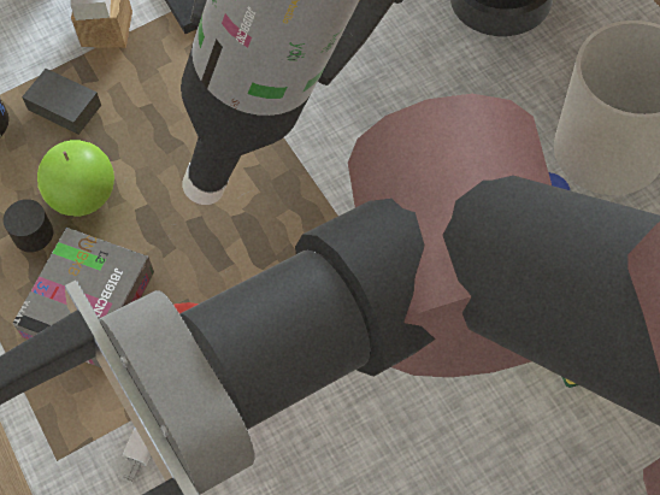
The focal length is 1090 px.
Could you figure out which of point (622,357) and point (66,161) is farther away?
point (66,161)

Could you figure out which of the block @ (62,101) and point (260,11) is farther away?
block @ (62,101)

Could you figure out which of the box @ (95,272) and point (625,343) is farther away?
box @ (95,272)

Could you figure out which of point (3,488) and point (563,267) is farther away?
point (3,488)

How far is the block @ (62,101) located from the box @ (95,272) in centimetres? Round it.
18

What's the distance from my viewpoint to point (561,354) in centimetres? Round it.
41

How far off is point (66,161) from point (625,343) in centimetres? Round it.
57

